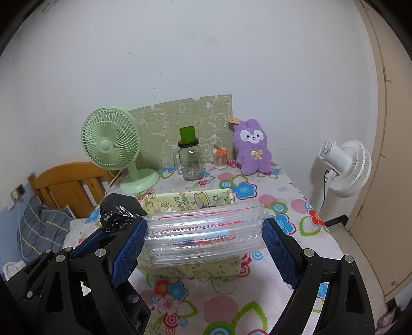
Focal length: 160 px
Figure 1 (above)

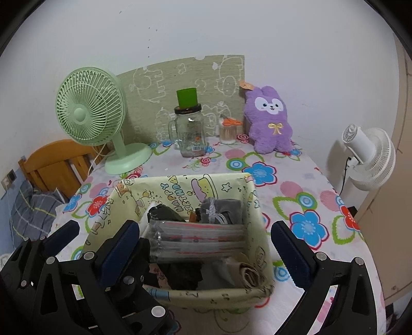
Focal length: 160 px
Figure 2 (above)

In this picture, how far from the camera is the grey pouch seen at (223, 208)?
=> About 18.2 cm.
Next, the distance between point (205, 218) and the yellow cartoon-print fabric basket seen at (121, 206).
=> About 12.6 cm.
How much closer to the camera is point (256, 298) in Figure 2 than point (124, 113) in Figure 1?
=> 30.0 cm.
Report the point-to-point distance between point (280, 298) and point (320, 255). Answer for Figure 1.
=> About 13.0 cm.
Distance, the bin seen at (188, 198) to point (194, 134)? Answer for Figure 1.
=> About 25.5 cm.
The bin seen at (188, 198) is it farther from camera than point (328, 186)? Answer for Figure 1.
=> No.
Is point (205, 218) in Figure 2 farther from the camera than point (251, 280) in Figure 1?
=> No.
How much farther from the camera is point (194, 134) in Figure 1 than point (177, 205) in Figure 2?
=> 27.9 cm.
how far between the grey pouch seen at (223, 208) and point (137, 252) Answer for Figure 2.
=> About 11.4 cm.
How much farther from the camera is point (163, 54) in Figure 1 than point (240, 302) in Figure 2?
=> 37.8 cm.
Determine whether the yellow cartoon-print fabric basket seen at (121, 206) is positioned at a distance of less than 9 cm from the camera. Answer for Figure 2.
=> No.
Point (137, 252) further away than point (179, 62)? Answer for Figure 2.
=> No.
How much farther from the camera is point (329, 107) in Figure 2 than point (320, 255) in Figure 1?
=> 21.8 cm.
